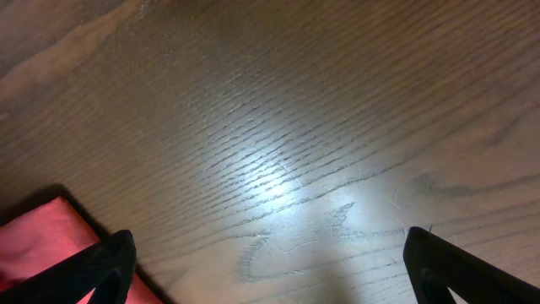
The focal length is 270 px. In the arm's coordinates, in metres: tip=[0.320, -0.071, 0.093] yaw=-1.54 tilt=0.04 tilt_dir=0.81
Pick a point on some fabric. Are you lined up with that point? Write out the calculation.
Fabric: pixel (47, 235)
Spot straight below the gripper: (272, 142)
Offset right in the image ≈ -0.185 m
Offset up in the image ≈ -0.084 m
Image right, in the arm's axes = (cos(yaw), sin(yaw)) = (cos(-1.54), sin(-1.54)) = (0.031, -1.000)
Image up, in the arm's axes = (-sin(yaw), cos(yaw)) = (1.000, 0.031)
Move = offset right × image right + offset up × image up = -0.185 × (0.031, -1.000) + (-0.084) × (1.000, 0.031) = (-0.090, 0.182) m
New position = tip + move = (0.320, -0.071) + (-0.090, 0.182) = (0.230, 0.111) m
Distance to move = √((-0.090)² + 0.182²) = 0.203 m
Lined up (within 0.02 m)? 0.203 ≥ 0.02, so no
